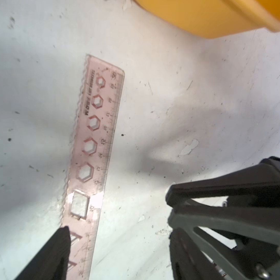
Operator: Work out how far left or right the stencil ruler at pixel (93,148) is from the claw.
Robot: left: 22 millimeters
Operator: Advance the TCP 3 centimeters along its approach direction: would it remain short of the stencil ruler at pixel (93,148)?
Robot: yep
